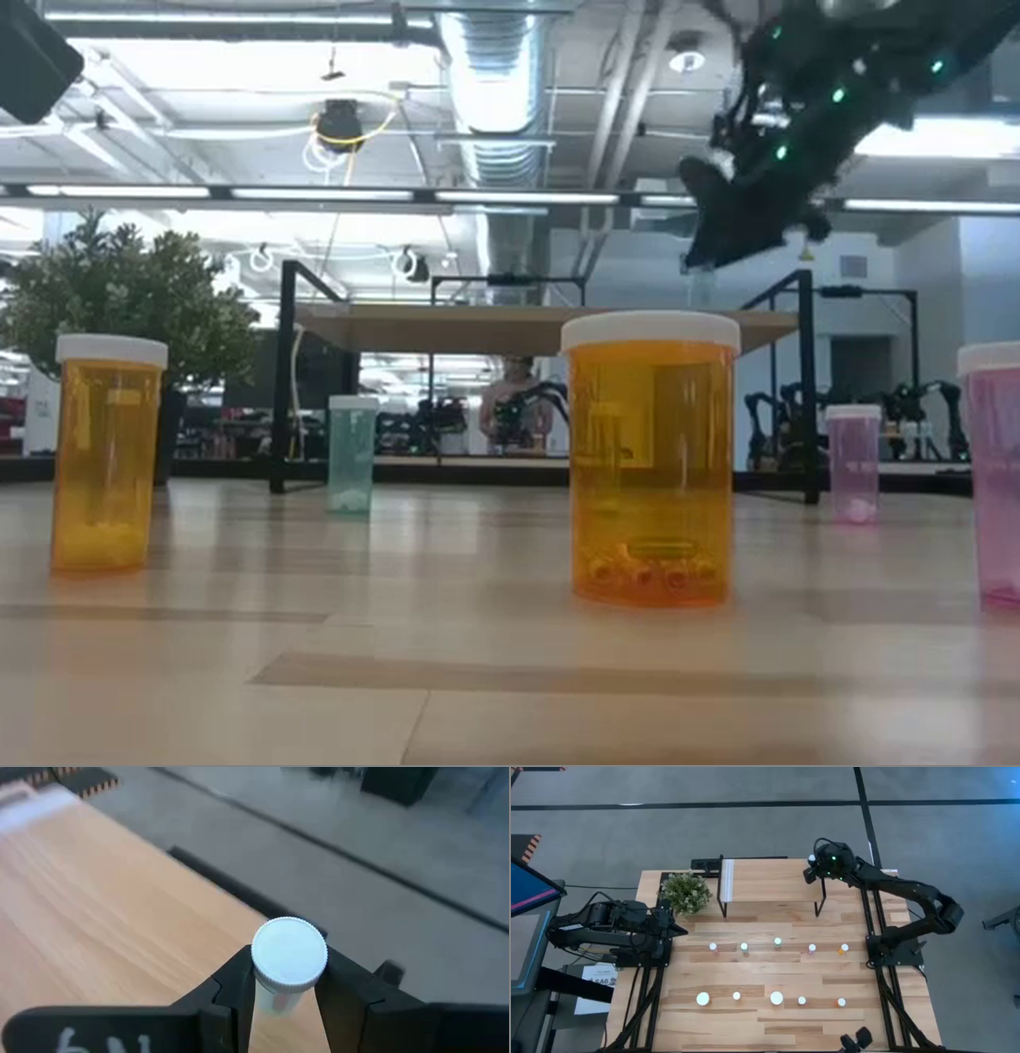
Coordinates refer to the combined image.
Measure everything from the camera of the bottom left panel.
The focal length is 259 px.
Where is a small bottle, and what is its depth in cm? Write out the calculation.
Location: (288, 961)
Endpoints: (254, 970), (327, 960)
Size in pixels = √((327 − 254)² + (970 − 960)²) = 74 px
True size ≈ 2.4 cm
Depth = focal length × true size / size in pixels = 259 × 2.4 / 74 = 8.4 cm
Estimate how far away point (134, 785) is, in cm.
227.1
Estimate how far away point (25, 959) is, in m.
0.17
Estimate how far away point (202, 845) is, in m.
1.76
